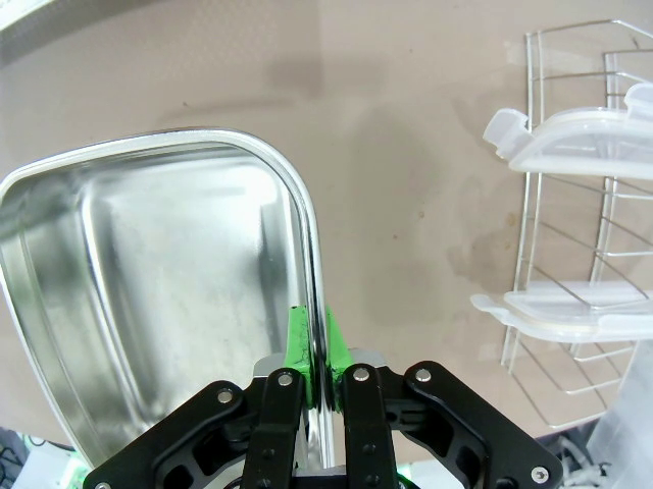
What is the true 3D distance from the rack at 551,234 to the point at 82,20? No need to be exact. -> Roughly 43 centimeters in a straight line.
The point at 197,122 from the point at 245,126, distance? No need to be exact. -> Looks like 4 centimeters.
At what distance from the camera does the point at 197,122 appear? No need to be exact. -> 24 centimeters.
From the camera, how far is the point at 245,126? No need to be exact. -> 25 centimeters from the camera.
camera distance: the point at 261,33 less than the rack at 551,234? -> yes
the depth at the point at 557,272? No need to be exact. -> It's roughly 28 centimeters from the lens.
